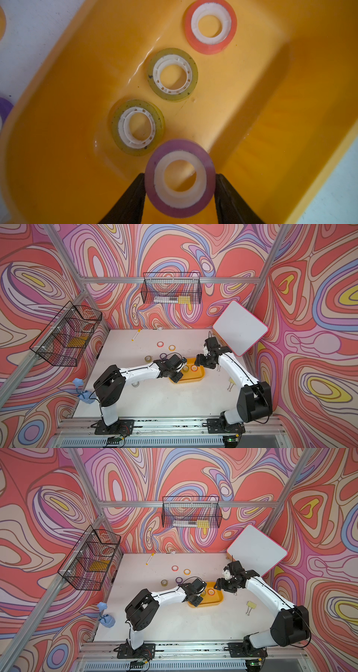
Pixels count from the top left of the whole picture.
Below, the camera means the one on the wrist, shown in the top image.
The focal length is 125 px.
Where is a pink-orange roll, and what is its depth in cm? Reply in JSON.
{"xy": [210, 26], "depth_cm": 13.3}
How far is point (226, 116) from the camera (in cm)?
13.4
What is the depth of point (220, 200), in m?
0.082
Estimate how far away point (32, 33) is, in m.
0.135
